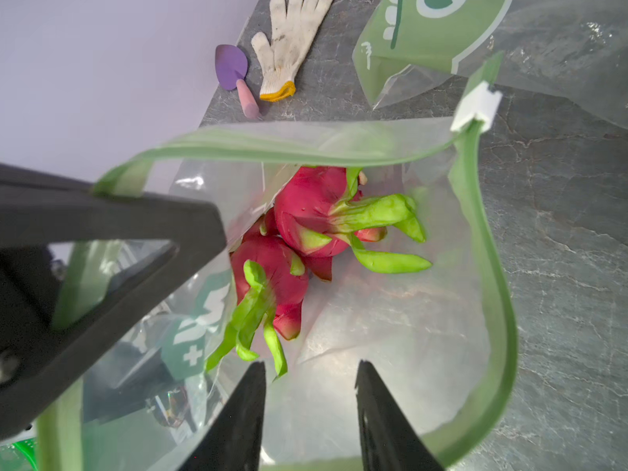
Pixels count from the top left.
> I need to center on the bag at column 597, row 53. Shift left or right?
My answer: right.
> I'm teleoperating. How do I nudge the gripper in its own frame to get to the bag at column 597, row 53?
Move the gripper 21.6 centimetres right, 11.0 centimetres up and 17.1 centimetres forward.
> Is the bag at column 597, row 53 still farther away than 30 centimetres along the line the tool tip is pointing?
no
